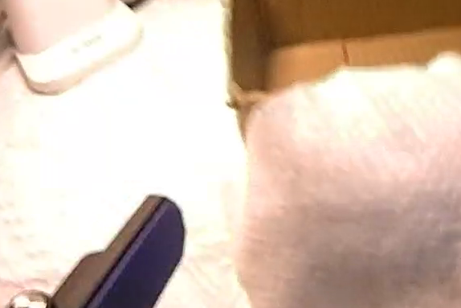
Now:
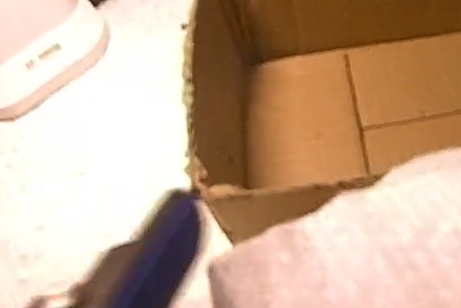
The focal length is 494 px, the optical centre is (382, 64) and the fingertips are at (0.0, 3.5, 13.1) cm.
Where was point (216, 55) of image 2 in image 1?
[243, 30]
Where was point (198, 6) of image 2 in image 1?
out of view
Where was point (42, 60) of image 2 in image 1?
[85, 47]
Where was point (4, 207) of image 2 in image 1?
[45, 160]
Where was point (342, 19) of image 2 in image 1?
[341, 15]
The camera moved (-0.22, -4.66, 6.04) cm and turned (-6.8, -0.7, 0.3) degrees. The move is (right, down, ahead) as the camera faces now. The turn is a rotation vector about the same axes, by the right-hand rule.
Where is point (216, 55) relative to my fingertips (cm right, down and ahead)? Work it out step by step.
Same point in image 1: (243, 30)
Lens distortion: small
With the camera's turn undone = (243, 30) rotated by (6.8, 0.7, -0.3) degrees = (247, -29)
Disparity in y = -29 - 55 = -84 px
Pixels from centre = -29 - 64 = -93 px
Depth = (focal length × move down - pixels from centre × move ahead) / disparity = (494 × (-4.66) - (-93) × 6.04) / (-84) = (-2302.04 - (-561.72)) / (-84) = -1740.32 / (-84) = 20.7 cm
Right of the camera ≈ -7.2 cm
Down from the camera ≈ -0.4 cm
From the fingertips = (right, down, depth) - fingertips = (-7.2, -0.4, 20.7) - (0.0, 3.5, 13.1) = (-7.2, -3.9, 7.6) cm
Between the fingers? no
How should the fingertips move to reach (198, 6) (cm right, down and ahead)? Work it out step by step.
Same point in image 1: out of view, so can't triangulate
Depth ≈ 19.8 cm
Right of the camera ≈ -7.8 cm
Down from the camera ≈ -2.5 cm
From the fingertips = (right, down, depth) - fingertips = (-7.8, -2.5, 19.8) - (0.0, 3.5, 13.1) = (-7.8, -6.0, 6.7) cm
Between the fingers? no
